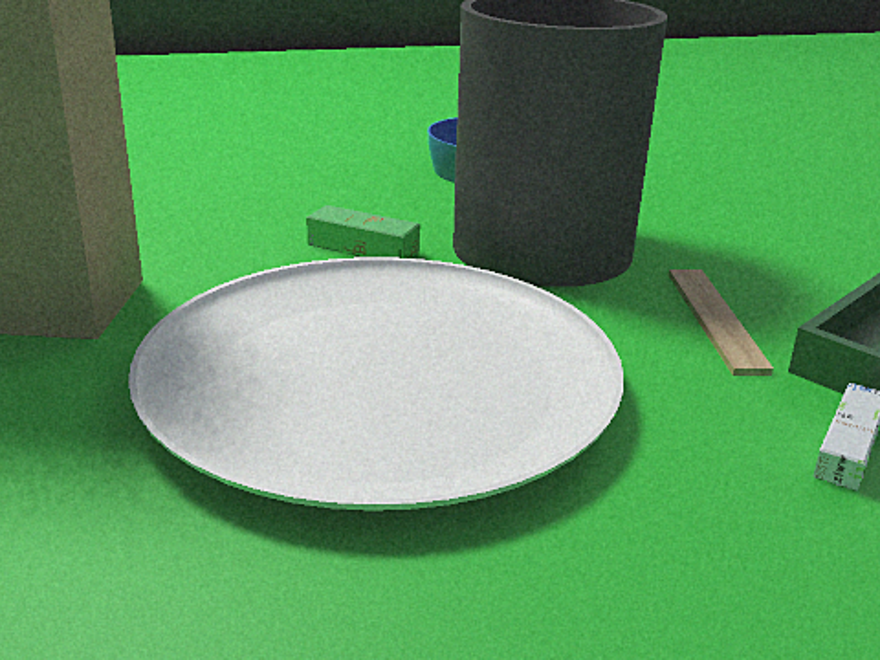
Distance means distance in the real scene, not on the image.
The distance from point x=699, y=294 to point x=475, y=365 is 12.8 cm.
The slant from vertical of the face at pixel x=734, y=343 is 90 deg.
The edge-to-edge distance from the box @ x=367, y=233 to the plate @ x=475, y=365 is 2.1 cm.
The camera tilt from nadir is 62 deg.
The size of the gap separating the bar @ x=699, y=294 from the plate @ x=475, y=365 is 5.1 cm.
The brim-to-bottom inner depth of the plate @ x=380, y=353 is 1.1 cm.
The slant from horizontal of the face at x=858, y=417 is 0 deg.
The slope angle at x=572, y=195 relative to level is 90 deg.
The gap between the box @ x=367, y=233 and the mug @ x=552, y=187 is 1.8 cm.
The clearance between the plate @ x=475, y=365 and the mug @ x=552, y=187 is 2.1 cm.
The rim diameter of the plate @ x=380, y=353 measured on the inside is 17.9 cm.
